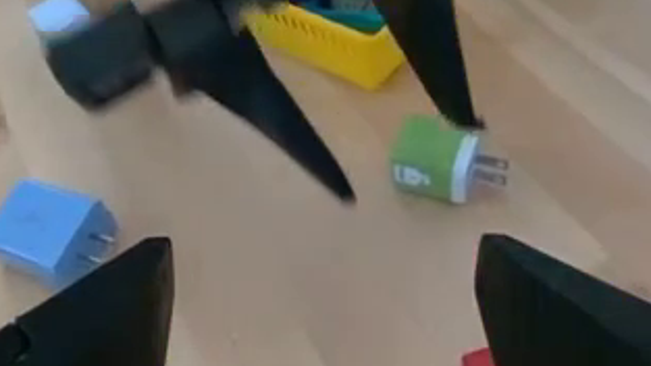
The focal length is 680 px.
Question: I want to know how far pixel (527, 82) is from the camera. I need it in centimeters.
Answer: 39.1

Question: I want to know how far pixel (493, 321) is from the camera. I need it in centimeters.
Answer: 10.3

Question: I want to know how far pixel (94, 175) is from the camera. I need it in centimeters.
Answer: 39.4

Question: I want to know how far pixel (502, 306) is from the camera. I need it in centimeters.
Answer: 10.0

